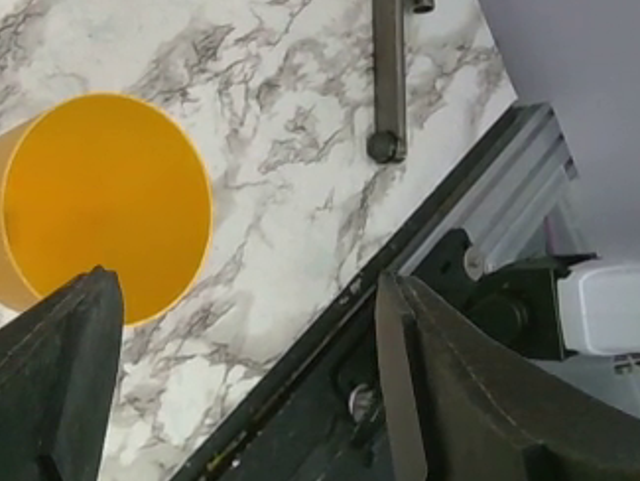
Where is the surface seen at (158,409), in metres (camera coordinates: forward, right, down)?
(0.468, -0.098, 0.101)

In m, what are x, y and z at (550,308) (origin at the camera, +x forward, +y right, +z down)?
(0.516, 0.150, 0.044)

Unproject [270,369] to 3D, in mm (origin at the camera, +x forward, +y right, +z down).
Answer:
(531, -34, 87)

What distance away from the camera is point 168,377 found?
47.3cm

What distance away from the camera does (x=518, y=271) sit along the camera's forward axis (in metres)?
0.54

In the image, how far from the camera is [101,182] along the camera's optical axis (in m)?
0.32

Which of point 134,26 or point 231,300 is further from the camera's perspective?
point 231,300

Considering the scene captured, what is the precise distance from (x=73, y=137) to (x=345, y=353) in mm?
335

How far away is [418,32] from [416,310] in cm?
58.3

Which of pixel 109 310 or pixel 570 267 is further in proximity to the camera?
pixel 570 267

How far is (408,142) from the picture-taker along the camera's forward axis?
651 millimetres

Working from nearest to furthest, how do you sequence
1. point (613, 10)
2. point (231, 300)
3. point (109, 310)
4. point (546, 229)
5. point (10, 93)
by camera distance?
point (109, 310), point (10, 93), point (231, 300), point (613, 10), point (546, 229)

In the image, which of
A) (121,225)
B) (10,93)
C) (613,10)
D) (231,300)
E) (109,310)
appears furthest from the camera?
(613,10)

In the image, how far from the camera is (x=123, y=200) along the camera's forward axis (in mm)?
319

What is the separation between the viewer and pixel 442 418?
3.93 inches

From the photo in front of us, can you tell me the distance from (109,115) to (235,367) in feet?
0.87

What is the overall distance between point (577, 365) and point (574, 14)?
1.156ft

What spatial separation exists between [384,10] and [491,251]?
247mm

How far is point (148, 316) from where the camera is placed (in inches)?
10.80

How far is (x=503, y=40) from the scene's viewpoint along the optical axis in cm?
77.9

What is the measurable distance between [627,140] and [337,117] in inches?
13.40

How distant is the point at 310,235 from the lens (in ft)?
1.85

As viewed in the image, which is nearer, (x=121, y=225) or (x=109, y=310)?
(x=109, y=310)
